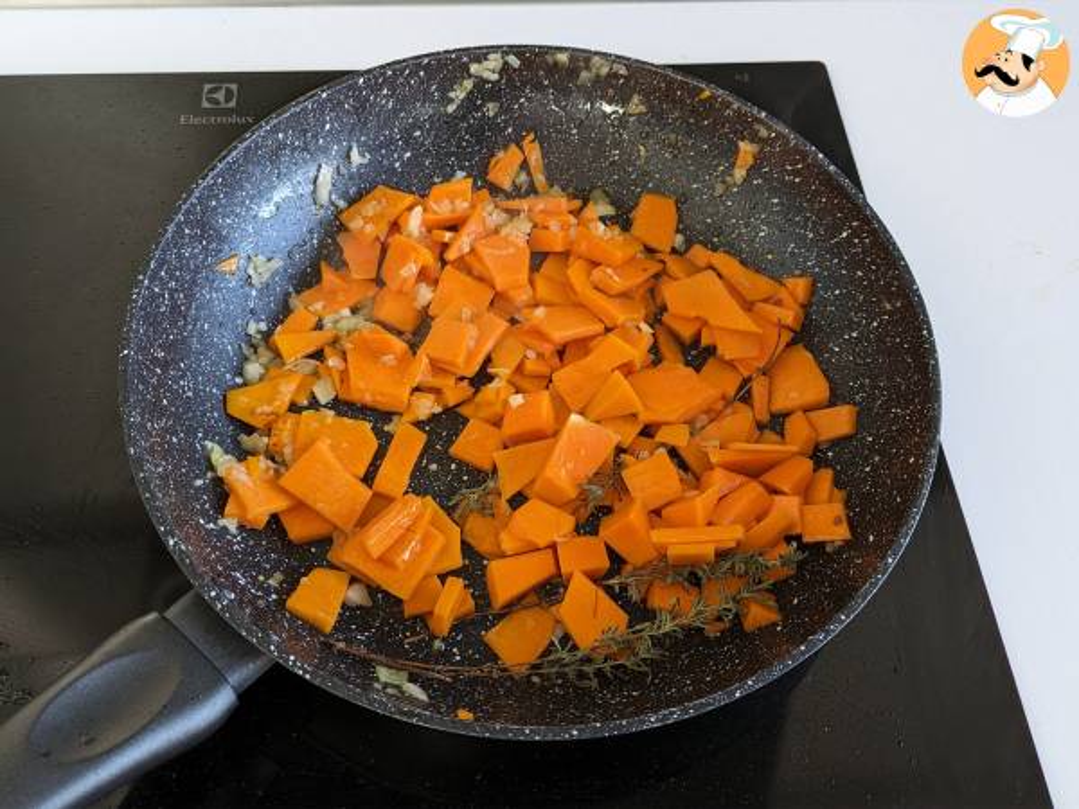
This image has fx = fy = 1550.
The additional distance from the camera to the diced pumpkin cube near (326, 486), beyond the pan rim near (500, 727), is 0.076 metres.
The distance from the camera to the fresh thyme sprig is 0.523 metres.
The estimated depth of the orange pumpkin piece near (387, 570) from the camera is 0.544 metres.
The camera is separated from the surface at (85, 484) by 0.562 metres.
